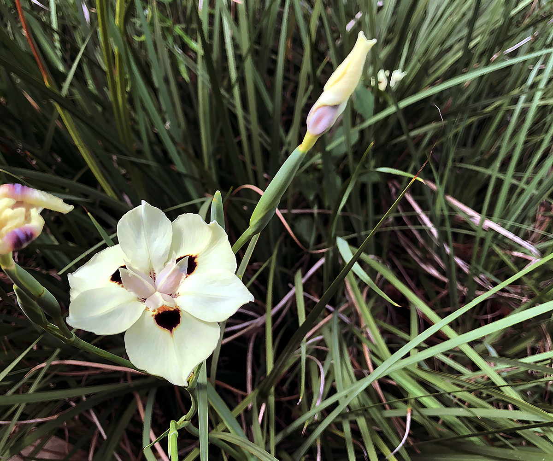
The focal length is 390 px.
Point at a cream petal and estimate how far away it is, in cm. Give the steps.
Position in the image: (170, 346)
Endpoints: (125, 348), (216, 342)
Size in pixels = sqrt((216 - 125)^2 + (348 - 342)^2) = 91 px
Actual size ≈ 3.1 cm
Distance = focal length * actual size / size in pixels = 390 * 3.1 / 91 = 13.3 cm
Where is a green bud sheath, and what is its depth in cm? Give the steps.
Position in the image: (274, 192)
Endpoints: (251, 232), (300, 149)
Size in pixels = sqrt((300 - 251)^2 + (232 - 149)^2) = 96 px
Actual size ≈ 3.4 cm
Distance = focal length * actual size / size in pixels = 390 * 3.4 / 96 = 13.8 cm
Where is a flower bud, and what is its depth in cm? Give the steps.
Position in the image: (336, 91)
Endpoints: (303, 150), (367, 40)
Size in pixels = sqrt((367 - 303)^2 + (150 - 40)^2) = 127 px
Actual size ≈ 4.2 cm
Distance = focal length * actual size / size in pixels = 390 * 4.2 / 127 = 12.9 cm
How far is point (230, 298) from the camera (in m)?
0.13
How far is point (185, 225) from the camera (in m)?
0.14
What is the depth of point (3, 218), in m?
0.11
